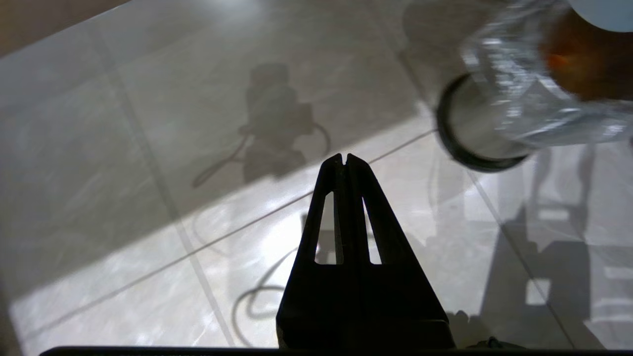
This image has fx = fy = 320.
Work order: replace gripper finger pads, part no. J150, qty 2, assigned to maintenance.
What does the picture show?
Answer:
A black gripper points over a shiny tiled floor with shadows and reflections, with a clear plastic bag and a round dark-rimmed object at the right.
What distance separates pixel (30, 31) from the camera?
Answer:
72.9 cm
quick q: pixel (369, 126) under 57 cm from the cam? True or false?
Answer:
false
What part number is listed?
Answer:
J150
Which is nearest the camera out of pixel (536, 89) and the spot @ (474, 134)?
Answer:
pixel (536, 89)
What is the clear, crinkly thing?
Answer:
A plastic bag
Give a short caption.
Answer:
Black gripper above a shiny tiled floor
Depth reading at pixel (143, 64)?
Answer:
72.3 cm
